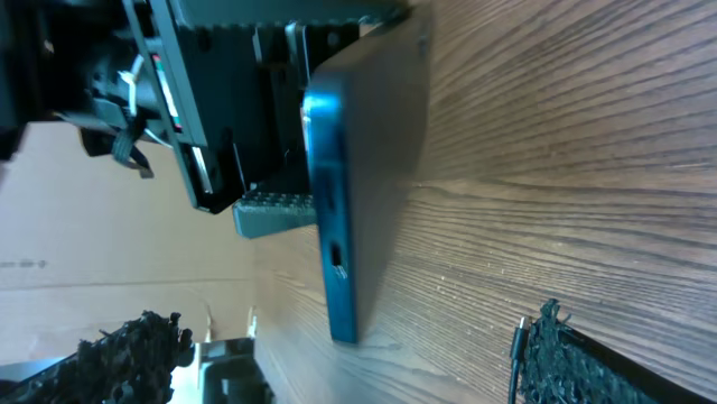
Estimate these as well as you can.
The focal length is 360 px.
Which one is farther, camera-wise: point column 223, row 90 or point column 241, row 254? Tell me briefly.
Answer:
Point column 241, row 254 is deeper.
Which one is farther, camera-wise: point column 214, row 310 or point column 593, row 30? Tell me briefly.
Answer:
Point column 214, row 310 is deeper.
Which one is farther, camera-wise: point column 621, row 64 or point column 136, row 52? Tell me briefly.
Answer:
Point column 621, row 64 is deeper.
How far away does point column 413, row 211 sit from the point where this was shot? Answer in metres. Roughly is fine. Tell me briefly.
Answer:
Approximately 0.35 meters.
